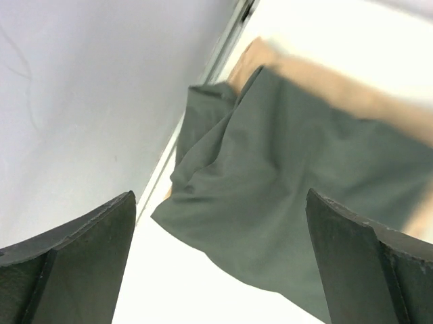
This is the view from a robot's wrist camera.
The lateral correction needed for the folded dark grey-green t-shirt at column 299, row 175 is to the right.
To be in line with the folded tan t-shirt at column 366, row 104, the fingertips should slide 144 millimetres to the right.
